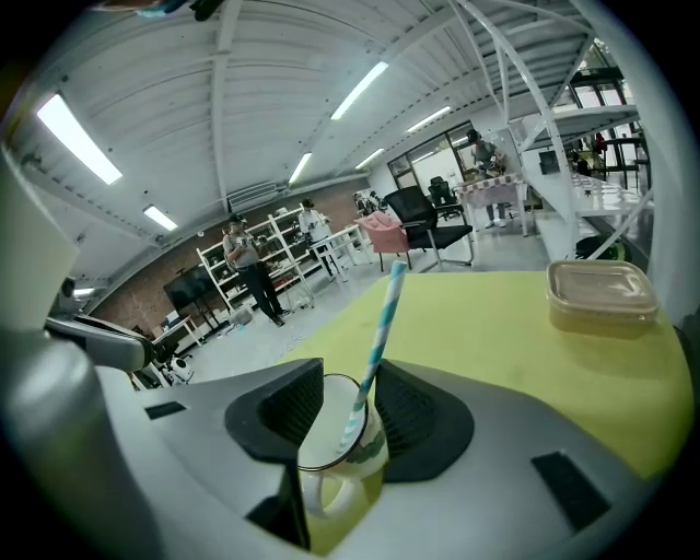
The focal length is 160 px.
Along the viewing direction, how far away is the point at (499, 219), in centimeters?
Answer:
208.7 cm
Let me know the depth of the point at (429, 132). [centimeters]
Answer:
361.9 cm
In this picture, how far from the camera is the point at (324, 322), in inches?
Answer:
74.5 in
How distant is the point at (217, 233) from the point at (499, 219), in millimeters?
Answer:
6229 mm
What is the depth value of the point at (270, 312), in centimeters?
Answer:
239.4 cm
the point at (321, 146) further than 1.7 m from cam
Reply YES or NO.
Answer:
YES
